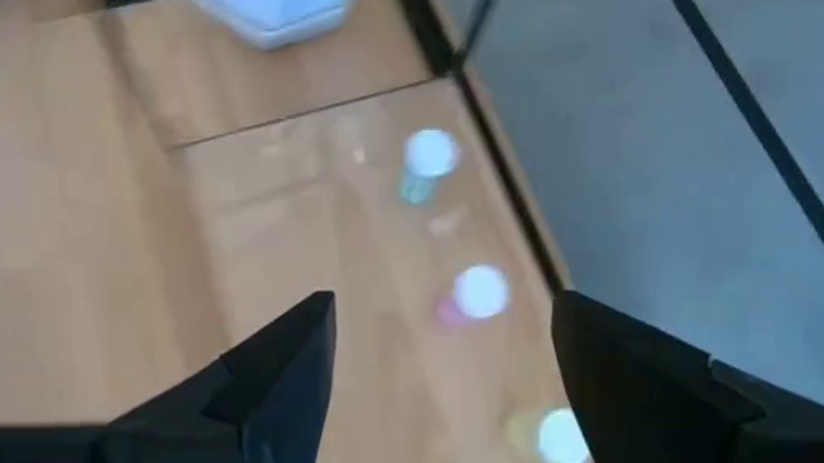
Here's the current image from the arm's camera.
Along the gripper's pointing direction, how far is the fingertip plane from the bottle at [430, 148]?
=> The bottle at [430, 148]: 0.188 meters.
